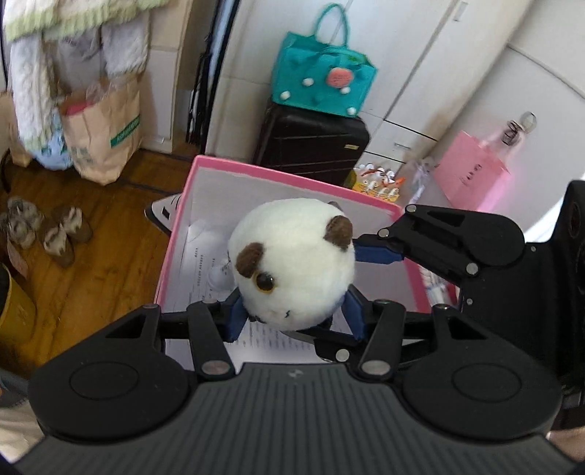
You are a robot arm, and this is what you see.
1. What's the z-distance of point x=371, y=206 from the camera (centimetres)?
approx. 26.6 cm
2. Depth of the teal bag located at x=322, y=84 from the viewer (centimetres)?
approx. 73.1 cm
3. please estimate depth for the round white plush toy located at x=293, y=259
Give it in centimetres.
approx. 11.3 cm
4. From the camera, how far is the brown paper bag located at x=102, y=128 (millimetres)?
approx. 679 mm
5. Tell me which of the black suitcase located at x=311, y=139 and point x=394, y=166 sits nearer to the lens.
the black suitcase located at x=311, y=139
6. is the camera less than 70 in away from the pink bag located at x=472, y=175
yes
